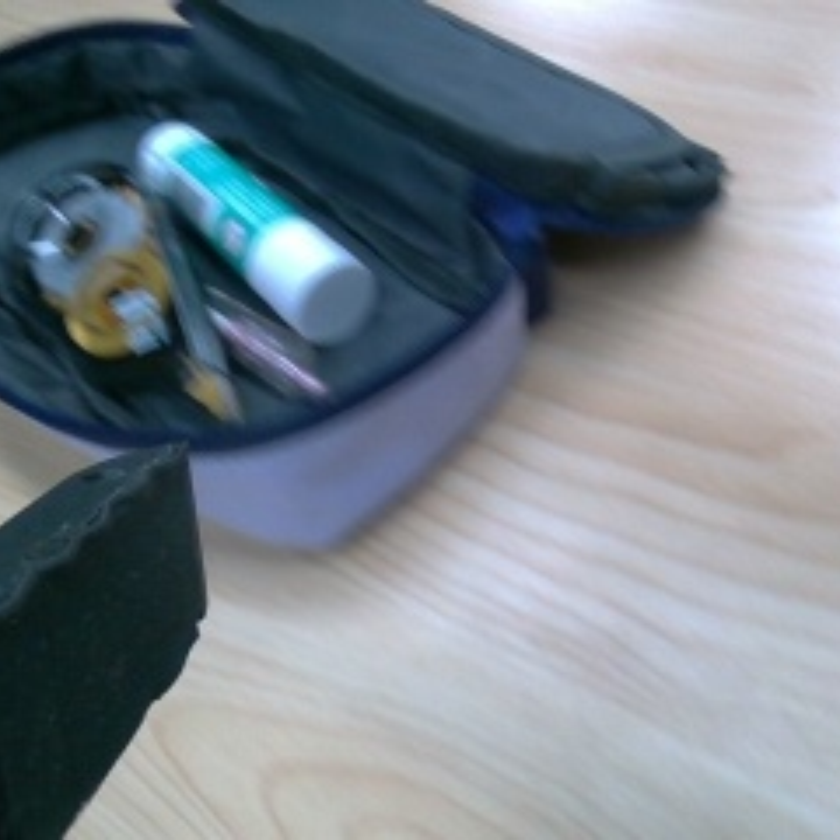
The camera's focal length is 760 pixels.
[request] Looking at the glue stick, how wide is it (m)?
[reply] The glue stick: about 0.023 m.
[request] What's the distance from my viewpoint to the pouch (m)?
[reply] I'd estimate 0.206 m.
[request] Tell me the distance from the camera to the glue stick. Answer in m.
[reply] Roughly 0.201 m.
